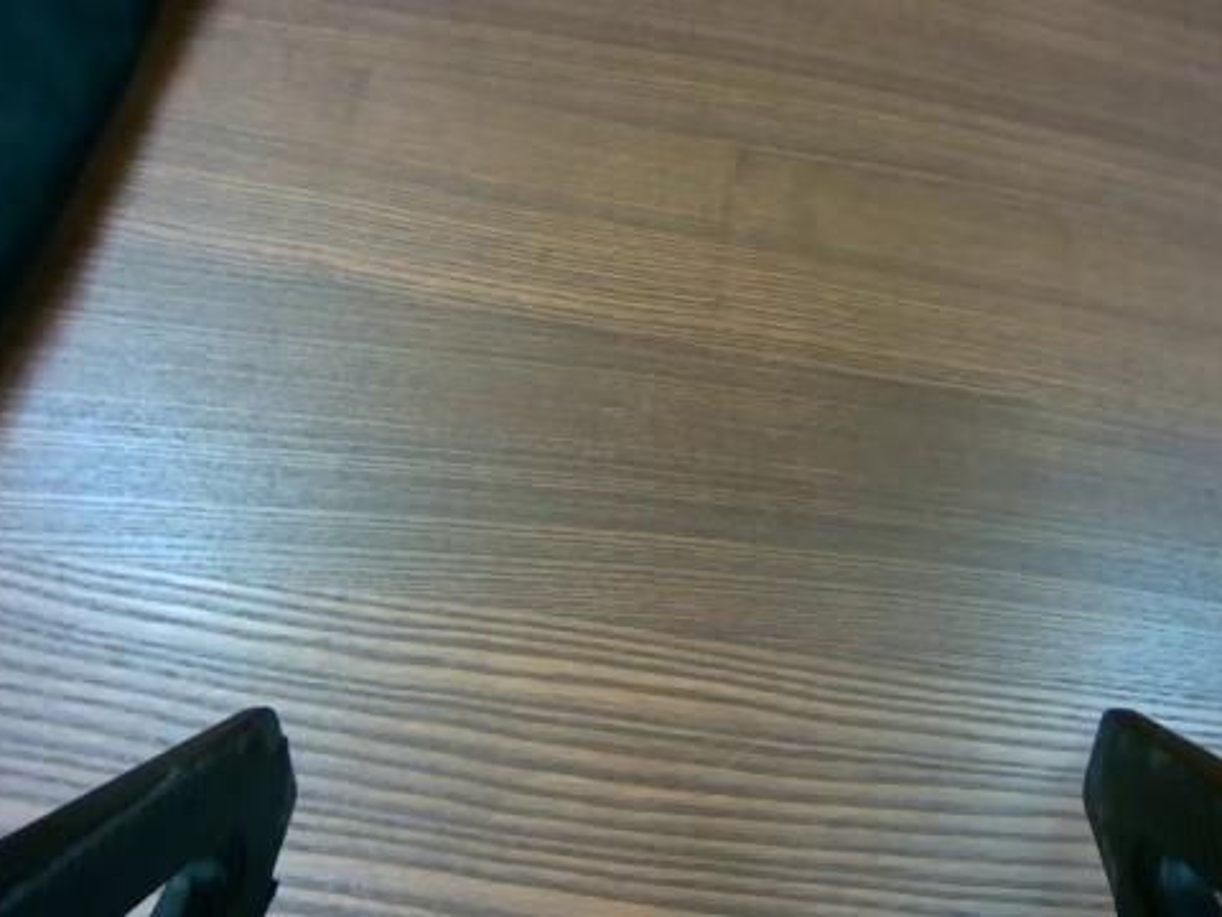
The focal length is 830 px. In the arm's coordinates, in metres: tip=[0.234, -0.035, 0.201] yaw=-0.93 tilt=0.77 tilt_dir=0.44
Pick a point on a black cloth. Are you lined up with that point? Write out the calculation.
Black cloth: at (8, 72)
Going straight down, the gripper lands at: (580, 724)
Offset right in the picture ≈ -0.211 m
Offset up in the picture ≈ 0.216 m
Picture right, in the arm's axes = (cos(yaw), sin(yaw)) = (cos(-0.93), sin(-0.93)) = (0.598, -0.802)
Picture up, in the arm's axes = (-sin(yaw), cos(yaw)) = (0.802, 0.598)
Move = offset right · picture right + offset up · picture up = -0.211 · (0.598, -0.802) + 0.216 · (0.802, 0.598) = (0.047, 0.298) m
Target = tip + move = (0.234, -0.035) + (0.047, 0.298) = (0.281, 0.263) m
Length of the move = √(0.047² + 0.298²) = 0.302 m
Lined up (within 0.02 m)? 0.302 ≥ 0.02, so no
